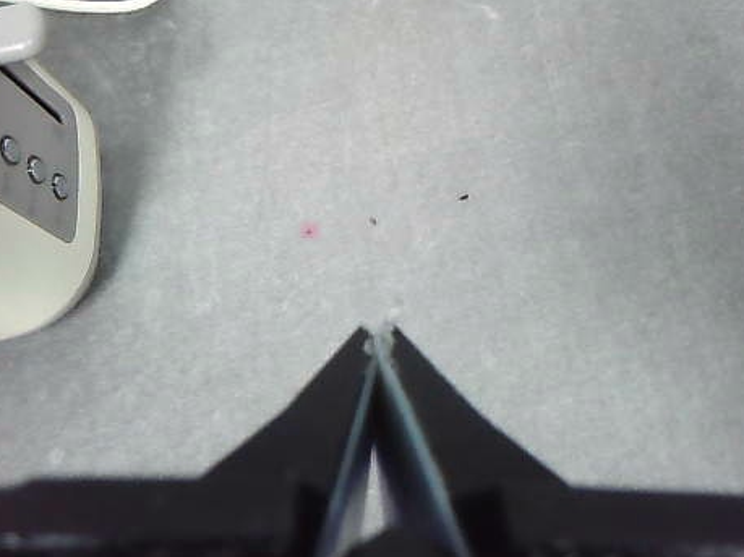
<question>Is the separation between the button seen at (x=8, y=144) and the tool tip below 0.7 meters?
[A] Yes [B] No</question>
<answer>[A] Yes</answer>
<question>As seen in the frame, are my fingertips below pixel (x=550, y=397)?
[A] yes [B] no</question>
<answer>[B] no</answer>
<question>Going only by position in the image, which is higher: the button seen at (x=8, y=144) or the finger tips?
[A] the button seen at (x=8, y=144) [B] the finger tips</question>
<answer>[A] the button seen at (x=8, y=144)</answer>
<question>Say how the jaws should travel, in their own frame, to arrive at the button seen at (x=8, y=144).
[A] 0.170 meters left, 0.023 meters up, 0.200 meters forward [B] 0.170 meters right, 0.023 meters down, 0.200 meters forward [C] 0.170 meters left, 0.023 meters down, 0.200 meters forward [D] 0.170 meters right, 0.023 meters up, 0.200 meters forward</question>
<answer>[C] 0.170 meters left, 0.023 meters down, 0.200 meters forward</answer>
